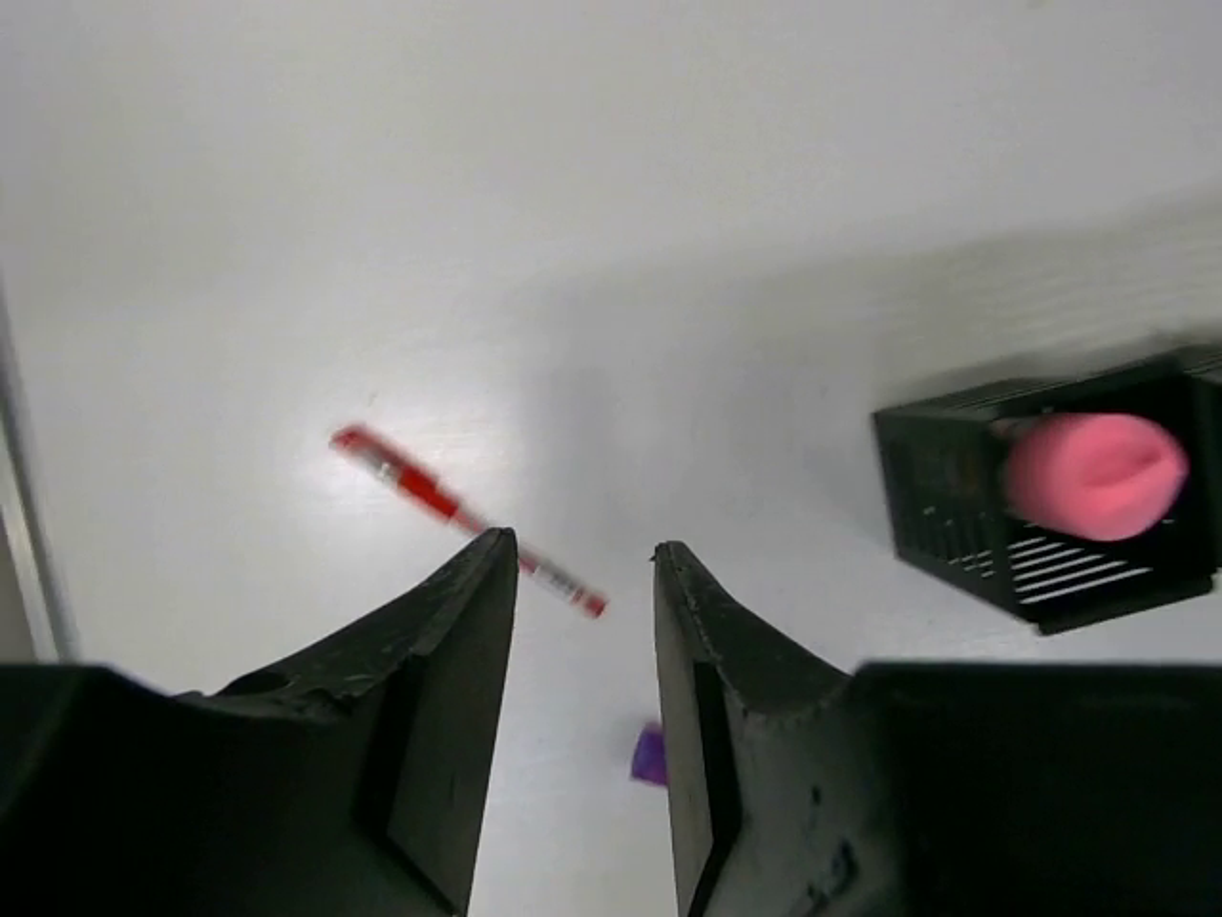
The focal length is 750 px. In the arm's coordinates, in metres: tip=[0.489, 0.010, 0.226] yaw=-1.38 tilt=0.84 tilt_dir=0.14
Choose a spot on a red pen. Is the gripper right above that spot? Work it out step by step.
Red pen: pixel (354, 440)
Spot straight below the gripper: (577, 481)
Gap right in the image ≈ -0.104 m
Gap up in the image ≈ 0.019 m
Image right, in the arm's axes = (cos(yaw), sin(yaw)) = (cos(-1.38), sin(-1.38)) = (0.190, -0.982)
Image up, in the arm's axes = (-sin(yaw), cos(yaw)) = (0.982, 0.190)
Move = gap right · image right + gap up · image up = -0.104 · (0.190, -0.982) + 0.019 · (0.982, 0.190) = (-0.001, 0.106) m
Goal = tip + move = (0.489, 0.010) + (-0.001, 0.106) = (0.488, 0.116) m
Distance to move = √((-0.001)² + 0.106²) = 0.106 m
Lined up (within 0.02 m)? 0.106 ≥ 0.02, so no
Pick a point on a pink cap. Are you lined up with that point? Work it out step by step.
Pink cap: pixel (1089, 476)
Spot straight below the gripper: (577, 481)
Gap right in the image ≈ 0.163 m
Gap up in the image ≈ 0.010 m
Image right, in the arm's axes = (cos(yaw), sin(yaw)) = (cos(-1.38), sin(-1.38)) = (0.190, -0.982)
Image up, in the arm's axes = (-sin(yaw), cos(yaw)) = (0.982, 0.190)
Move = gap right · image right + gap up · image up = 0.163 · (0.190, -0.982) + 0.010 · (0.982, 0.190) = (0.041, -0.158) m
Goal = tip + move = (0.489, 0.010) + (0.041, -0.158) = (0.530, -0.148) m
Distance to move = √(0.041² + (-0.158)²) = 0.163 m
Lined up (within 0.02 m)? 0.163 ≥ 0.02, so no
